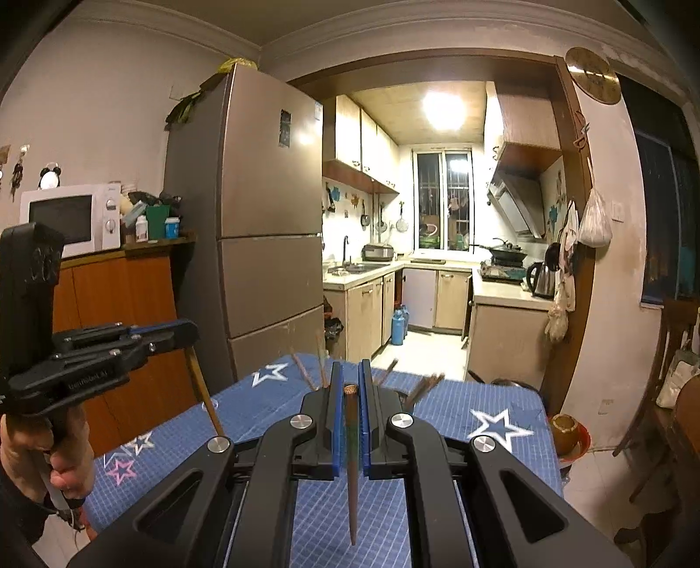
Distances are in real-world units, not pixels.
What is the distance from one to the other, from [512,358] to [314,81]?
2.029 m

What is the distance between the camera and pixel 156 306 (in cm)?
81.6

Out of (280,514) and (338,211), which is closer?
(280,514)

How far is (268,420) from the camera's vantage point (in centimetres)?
51.5

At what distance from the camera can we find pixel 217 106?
0.735 meters

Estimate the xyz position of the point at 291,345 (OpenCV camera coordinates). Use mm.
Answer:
(-251, 209, 1142)

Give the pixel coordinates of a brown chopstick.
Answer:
(351,463)

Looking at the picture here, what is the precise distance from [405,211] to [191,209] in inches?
112.14

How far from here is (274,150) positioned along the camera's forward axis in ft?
2.991

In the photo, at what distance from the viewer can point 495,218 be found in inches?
110.76

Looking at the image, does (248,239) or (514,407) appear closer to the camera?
(514,407)

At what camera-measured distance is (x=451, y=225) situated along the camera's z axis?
321.4 cm

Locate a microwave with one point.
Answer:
[70,219]

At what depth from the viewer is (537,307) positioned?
122.0 cm

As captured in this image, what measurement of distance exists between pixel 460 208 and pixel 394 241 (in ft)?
3.215

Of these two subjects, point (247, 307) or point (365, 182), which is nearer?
point (247, 307)

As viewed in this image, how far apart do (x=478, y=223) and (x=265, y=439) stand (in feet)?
11.361

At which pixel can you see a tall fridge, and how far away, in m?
(267, 227), 0.962 m

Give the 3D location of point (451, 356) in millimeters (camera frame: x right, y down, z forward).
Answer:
(983, 562, 2412)

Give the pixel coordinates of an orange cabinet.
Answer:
[114,315]

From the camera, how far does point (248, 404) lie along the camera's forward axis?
0.574 meters
